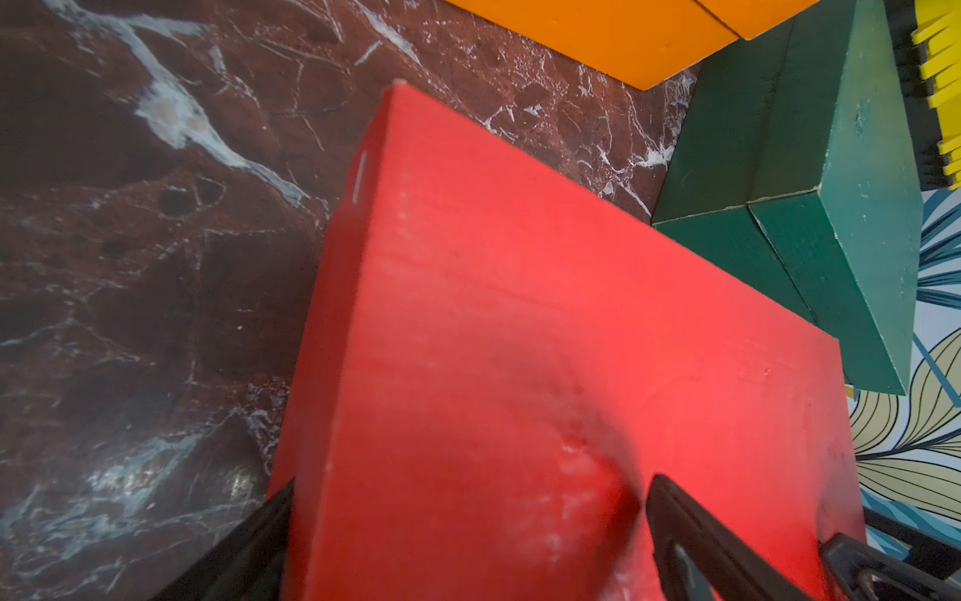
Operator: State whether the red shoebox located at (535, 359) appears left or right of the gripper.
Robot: right
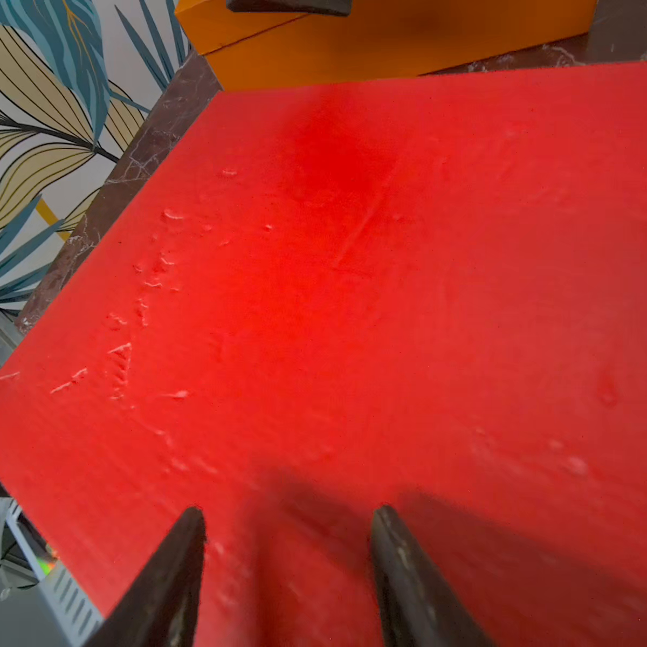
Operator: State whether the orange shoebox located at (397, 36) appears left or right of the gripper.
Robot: right
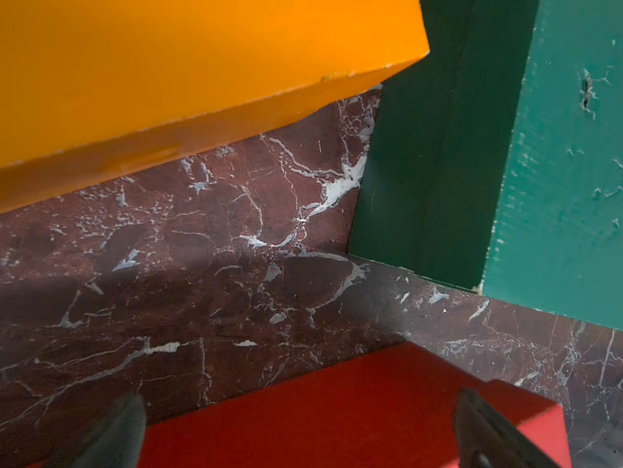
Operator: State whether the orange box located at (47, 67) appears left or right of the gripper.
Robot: left
